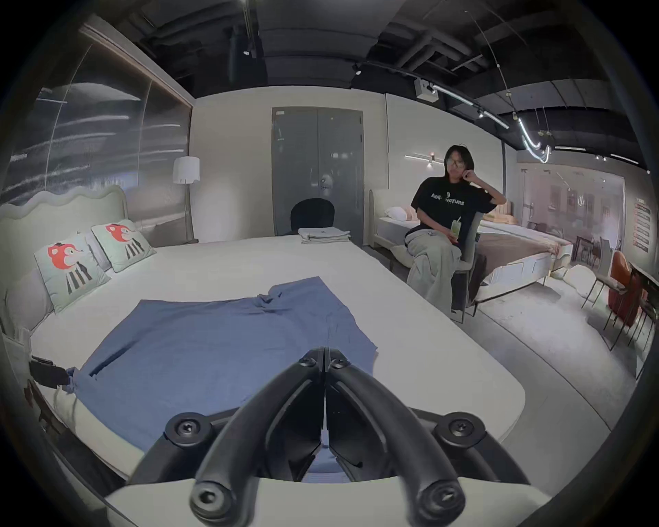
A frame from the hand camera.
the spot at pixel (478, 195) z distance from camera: 0.96 m.
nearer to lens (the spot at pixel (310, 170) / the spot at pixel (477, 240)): The spot at pixel (477, 240).
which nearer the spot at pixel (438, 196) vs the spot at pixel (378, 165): The spot at pixel (438, 196).
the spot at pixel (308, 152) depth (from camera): 2.68 m.
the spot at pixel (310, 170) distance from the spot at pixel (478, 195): 2.43 m.
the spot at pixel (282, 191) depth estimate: 2.81 m.
